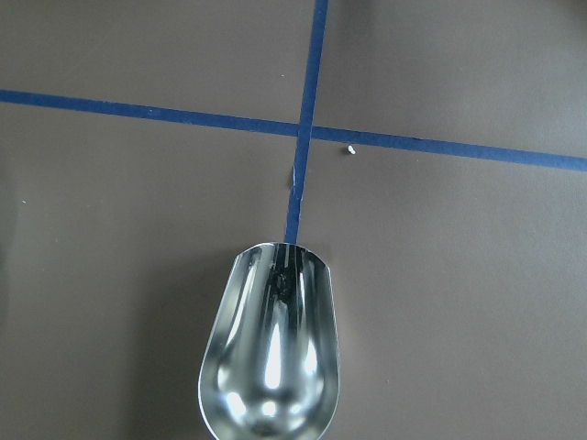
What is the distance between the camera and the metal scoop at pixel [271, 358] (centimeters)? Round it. 30 cm
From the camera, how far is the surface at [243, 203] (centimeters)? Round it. 33 cm
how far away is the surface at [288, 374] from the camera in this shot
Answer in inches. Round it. 12 in
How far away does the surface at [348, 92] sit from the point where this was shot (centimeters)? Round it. 33 cm
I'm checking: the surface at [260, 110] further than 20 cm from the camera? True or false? true
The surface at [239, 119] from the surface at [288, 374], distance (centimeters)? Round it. 20 cm
